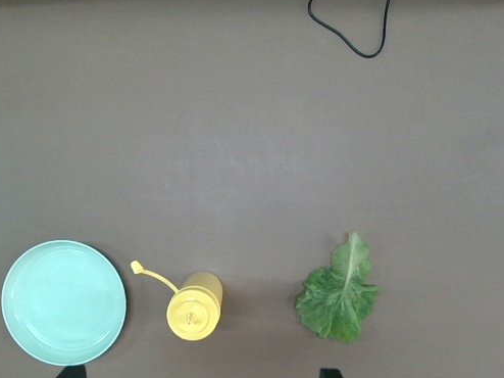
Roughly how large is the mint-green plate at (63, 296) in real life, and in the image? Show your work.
Actual size ≈ 19.8 cm
Opposite edges: (19, 258), (108, 348)
Apparent size = √((108 - 19)² + (348 - 258)²) = 127 px
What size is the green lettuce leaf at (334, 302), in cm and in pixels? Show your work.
Actual size ≈ 15.8 cm
Opposite edges: (318, 335), (364, 244)
Apparent size = √((364 - 318)² + (335 - 244)²) = 102 px
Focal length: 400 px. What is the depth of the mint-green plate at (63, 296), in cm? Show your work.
Depth = focal length · actual size / apparent size = 400 · 19.8 / 127 = 62.4 cm
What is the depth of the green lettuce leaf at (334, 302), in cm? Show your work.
Depth = focal length · actual size / apparent size = 400 · 15.8 / 102 = 62.0 cm
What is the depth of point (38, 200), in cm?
63.4
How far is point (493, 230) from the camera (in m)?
0.615
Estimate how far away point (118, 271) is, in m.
0.635
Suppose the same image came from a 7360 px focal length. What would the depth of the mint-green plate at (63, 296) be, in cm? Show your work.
Depth = focal length · actual size / apparent size = 7360 · 19.8 / 127 = 1147.5 cm
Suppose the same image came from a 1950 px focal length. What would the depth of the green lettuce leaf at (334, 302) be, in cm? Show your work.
Depth = focal length · actual size / apparent size = 1950 · 15.8 / 102 = 302.1 cm
